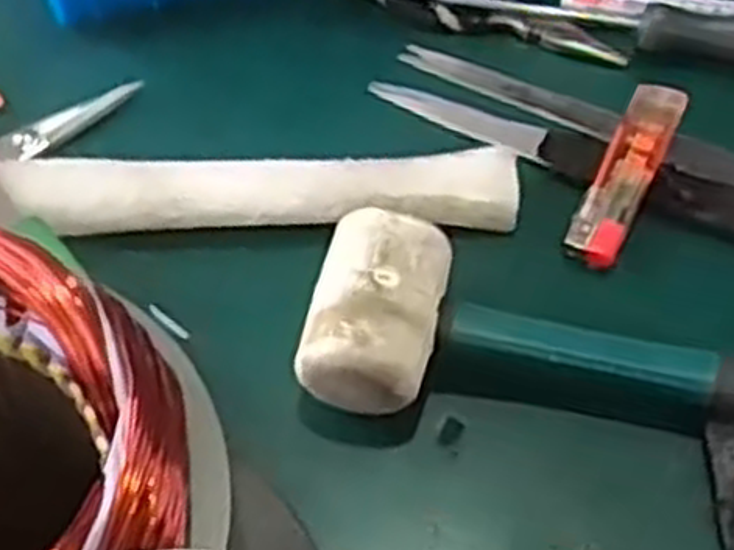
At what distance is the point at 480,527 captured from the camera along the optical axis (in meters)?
0.409

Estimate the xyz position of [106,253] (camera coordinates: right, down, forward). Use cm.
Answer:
(-11.0, -0.9, 47.4)

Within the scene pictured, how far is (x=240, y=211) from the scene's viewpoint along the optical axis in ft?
1.532

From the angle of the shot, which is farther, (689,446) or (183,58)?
(183,58)

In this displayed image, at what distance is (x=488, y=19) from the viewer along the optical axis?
1.799 ft

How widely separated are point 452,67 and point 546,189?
8.7 centimetres

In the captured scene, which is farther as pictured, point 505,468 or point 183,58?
point 183,58

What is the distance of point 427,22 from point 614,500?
0.258 metres

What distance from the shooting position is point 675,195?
1.571ft

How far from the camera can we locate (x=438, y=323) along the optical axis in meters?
0.420

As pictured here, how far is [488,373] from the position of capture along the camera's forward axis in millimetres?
460

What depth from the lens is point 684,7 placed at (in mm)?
538

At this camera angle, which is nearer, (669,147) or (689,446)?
(689,446)

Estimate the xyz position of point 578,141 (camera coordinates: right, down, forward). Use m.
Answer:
(0.093, -0.058, 0.506)

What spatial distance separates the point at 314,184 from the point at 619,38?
173 millimetres

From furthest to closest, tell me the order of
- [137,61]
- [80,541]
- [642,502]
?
1. [137,61]
2. [642,502]
3. [80,541]

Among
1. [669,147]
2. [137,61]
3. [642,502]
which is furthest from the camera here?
[137,61]

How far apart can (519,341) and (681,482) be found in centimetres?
7.6

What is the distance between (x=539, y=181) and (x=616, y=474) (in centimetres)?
14.2

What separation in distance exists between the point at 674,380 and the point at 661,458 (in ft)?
0.094

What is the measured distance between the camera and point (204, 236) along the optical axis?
47.7 cm

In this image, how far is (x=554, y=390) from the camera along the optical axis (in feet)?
1.464

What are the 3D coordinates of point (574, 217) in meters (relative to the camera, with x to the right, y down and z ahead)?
(0.085, -0.023, 0.470)
